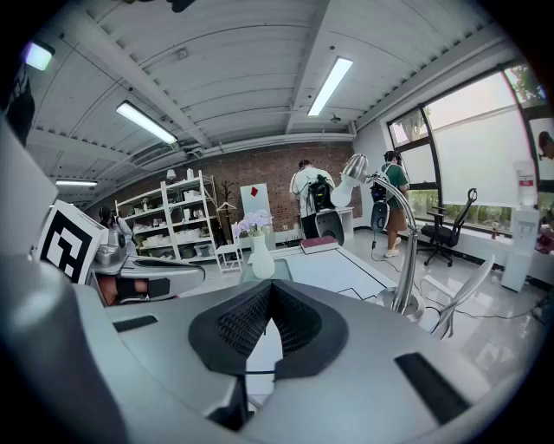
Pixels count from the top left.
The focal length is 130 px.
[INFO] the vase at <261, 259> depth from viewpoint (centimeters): 55.4
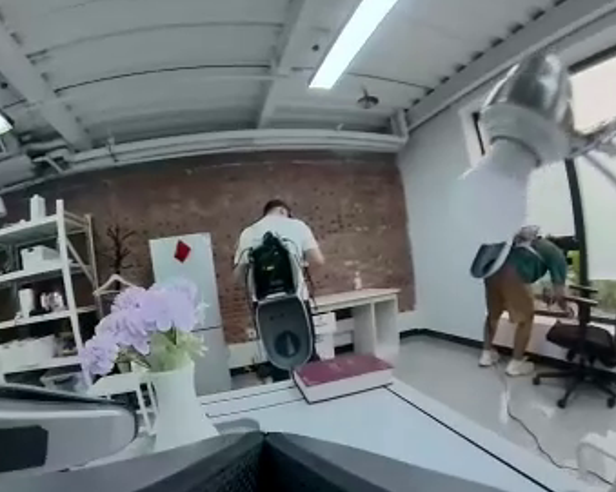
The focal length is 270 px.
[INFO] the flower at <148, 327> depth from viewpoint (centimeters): 29.3
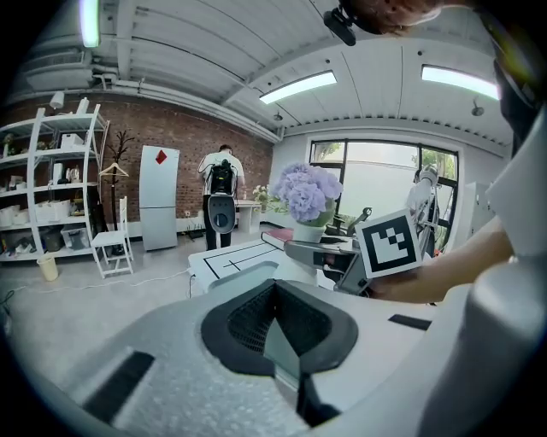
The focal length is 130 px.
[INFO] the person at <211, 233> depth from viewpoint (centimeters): 149.9
